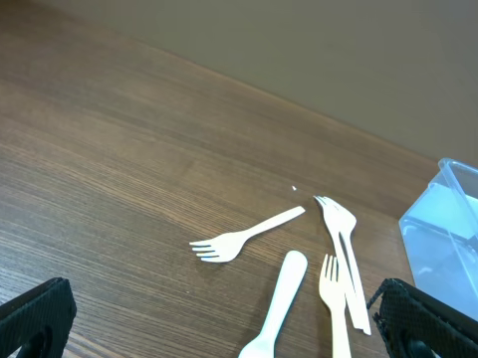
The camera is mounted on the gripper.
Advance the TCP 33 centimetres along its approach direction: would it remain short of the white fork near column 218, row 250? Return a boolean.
false

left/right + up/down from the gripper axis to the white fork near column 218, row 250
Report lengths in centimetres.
0.9 to the left, then 11.5 down

